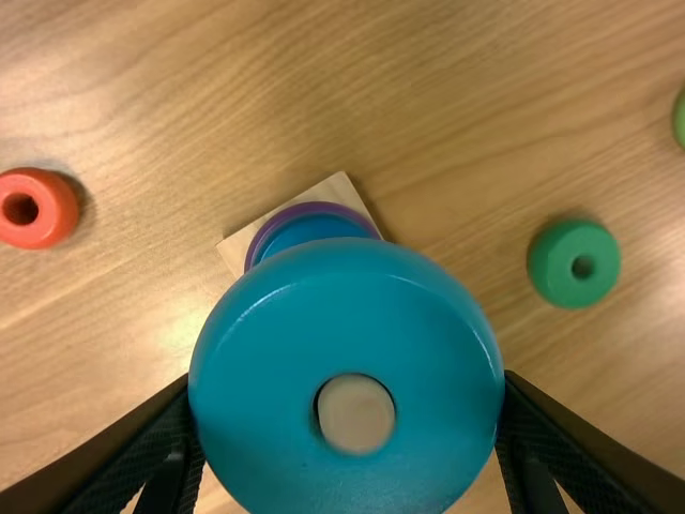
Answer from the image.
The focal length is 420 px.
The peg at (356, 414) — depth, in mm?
77 mm
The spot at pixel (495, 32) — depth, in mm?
253 mm
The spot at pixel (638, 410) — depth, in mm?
307 mm
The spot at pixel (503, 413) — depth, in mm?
77 mm
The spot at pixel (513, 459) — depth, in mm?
71 mm
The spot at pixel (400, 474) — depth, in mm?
82 mm
